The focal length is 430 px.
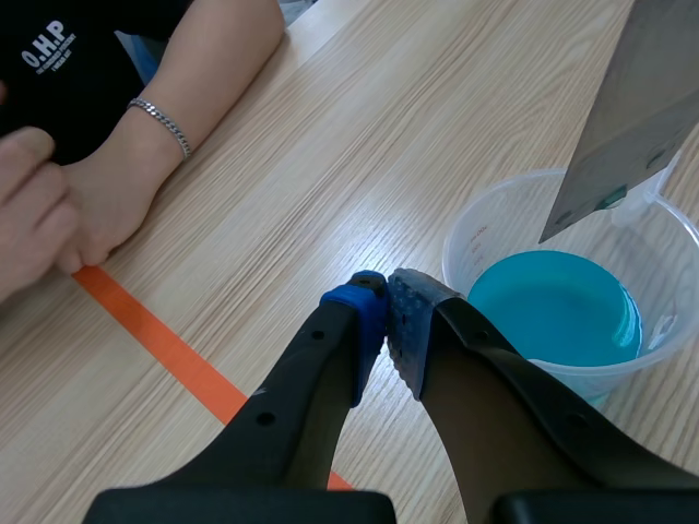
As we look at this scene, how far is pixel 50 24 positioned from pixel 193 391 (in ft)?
1.173

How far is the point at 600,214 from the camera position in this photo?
0.192 meters

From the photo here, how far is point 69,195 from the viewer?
303 mm

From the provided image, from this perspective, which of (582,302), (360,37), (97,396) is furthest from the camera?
(360,37)

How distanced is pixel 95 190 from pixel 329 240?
0.616 ft

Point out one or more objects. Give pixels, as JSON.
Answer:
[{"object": "beaker", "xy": [469, 233]}]

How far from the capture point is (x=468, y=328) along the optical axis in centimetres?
9.2

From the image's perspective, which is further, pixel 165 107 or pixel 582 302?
pixel 165 107

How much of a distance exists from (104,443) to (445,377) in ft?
0.841

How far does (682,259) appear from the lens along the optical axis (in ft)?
0.519

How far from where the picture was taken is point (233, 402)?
258mm

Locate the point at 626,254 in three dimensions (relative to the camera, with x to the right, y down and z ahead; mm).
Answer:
(123, -7, 192)

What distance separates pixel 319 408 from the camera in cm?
7.8

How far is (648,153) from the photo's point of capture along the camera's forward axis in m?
0.100

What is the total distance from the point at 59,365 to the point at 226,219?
0.523 feet

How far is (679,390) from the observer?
20.4 centimetres

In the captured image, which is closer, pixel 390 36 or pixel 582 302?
pixel 582 302

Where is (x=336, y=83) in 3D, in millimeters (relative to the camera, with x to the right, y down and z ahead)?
(-15, -178, 405)
